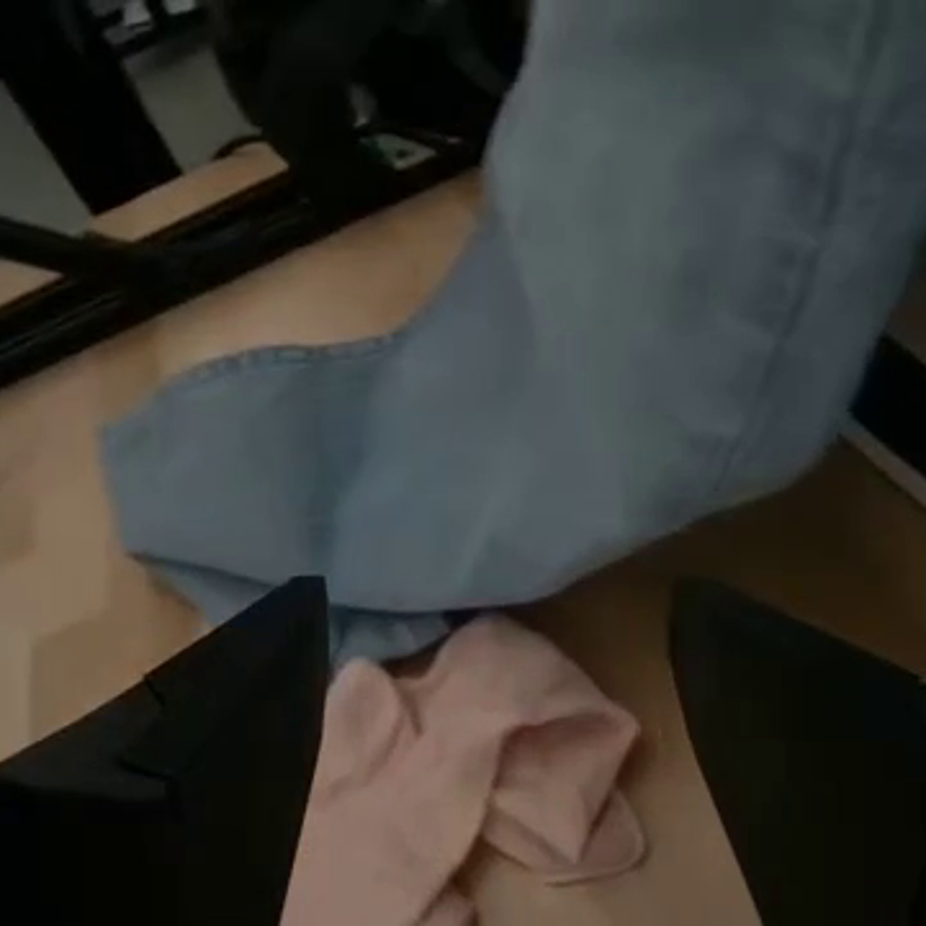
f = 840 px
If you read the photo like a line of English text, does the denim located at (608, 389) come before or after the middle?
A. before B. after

B

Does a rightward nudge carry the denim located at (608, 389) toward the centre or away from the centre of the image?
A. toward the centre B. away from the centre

B

